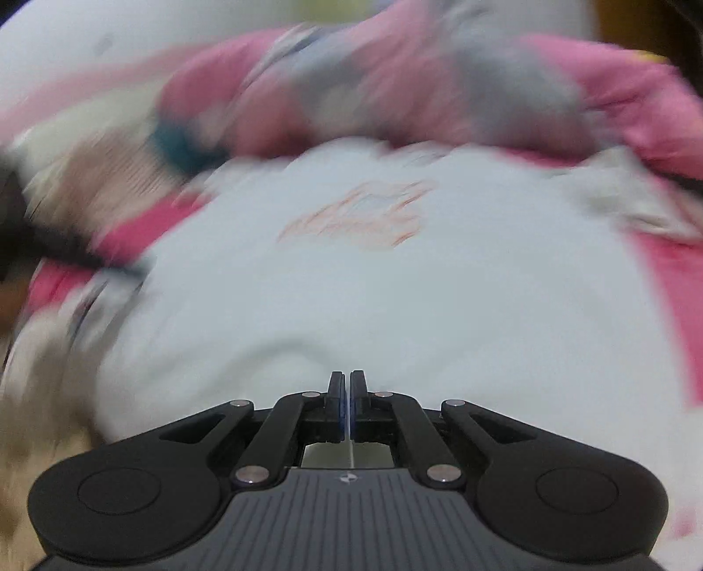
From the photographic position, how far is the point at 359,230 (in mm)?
328

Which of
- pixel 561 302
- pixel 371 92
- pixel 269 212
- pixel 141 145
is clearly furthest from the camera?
pixel 141 145

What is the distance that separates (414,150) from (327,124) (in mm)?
168

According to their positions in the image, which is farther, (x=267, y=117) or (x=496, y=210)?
(x=267, y=117)

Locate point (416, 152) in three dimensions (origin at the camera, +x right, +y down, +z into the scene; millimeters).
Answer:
(122, -273, 562)

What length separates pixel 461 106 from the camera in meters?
0.493

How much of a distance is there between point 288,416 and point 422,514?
49 millimetres

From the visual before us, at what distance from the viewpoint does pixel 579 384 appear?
0.476 ft

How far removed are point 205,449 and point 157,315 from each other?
0.243 m

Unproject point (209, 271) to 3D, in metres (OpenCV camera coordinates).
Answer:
(-0.143, -0.027, 0.307)

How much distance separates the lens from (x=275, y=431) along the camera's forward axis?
74 mm

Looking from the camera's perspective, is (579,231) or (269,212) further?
(269,212)

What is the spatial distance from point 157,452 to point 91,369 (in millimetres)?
247

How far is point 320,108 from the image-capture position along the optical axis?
0.518 m

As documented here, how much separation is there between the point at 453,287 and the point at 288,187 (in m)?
0.352

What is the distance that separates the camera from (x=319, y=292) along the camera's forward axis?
0.250 m

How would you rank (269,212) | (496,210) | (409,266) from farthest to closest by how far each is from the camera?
(269,212) > (496,210) > (409,266)

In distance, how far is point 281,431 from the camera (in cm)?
7.4

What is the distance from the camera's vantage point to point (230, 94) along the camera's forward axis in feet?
1.767

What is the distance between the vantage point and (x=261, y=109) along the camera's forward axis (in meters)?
0.532

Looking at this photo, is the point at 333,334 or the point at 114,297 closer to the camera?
the point at 333,334

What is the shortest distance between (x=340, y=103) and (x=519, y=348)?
1.693 feet

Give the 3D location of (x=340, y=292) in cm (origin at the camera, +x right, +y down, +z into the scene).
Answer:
(-0.8, -0.4, 24.6)
